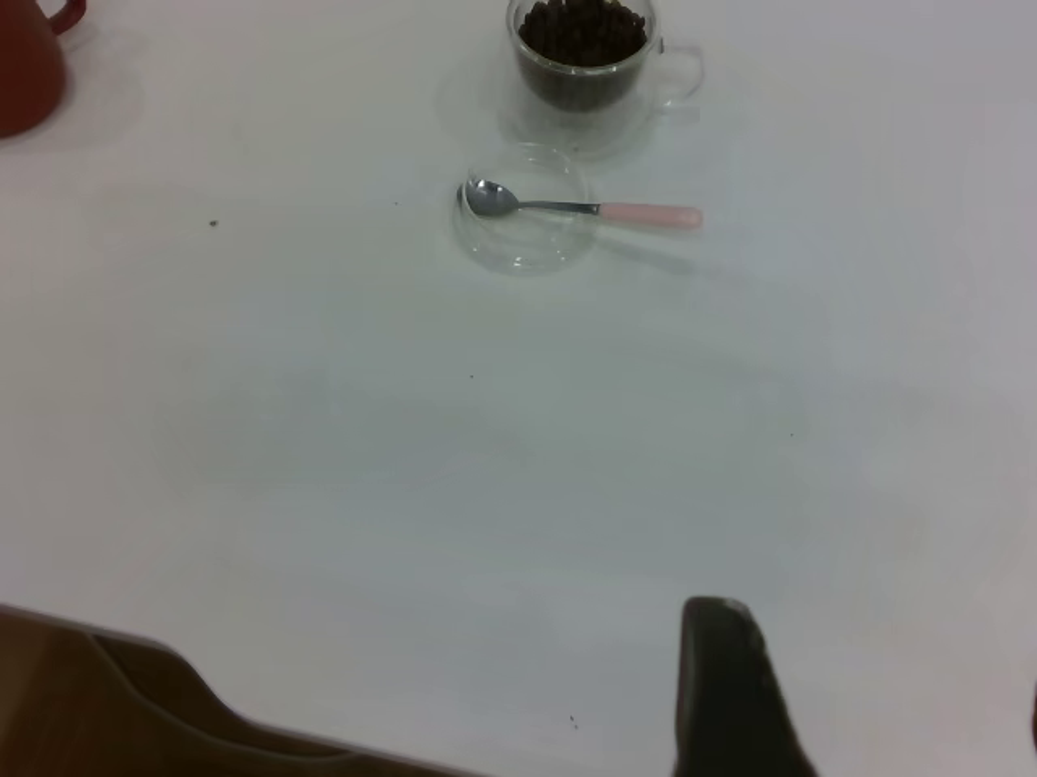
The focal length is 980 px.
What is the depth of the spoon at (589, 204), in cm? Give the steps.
Physical span ~ 14.1 cm
Edge pixels: (465, 197), (699, 211)
Apparent span = sqrt((699 - 465)**2 + (211 - 197)**2) = 234 px
Depth = focal length * physical span / apparent span = 980 * 14.1 / 234 = 59.1 cm
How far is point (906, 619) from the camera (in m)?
0.477
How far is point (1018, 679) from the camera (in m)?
0.463
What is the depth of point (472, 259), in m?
0.581
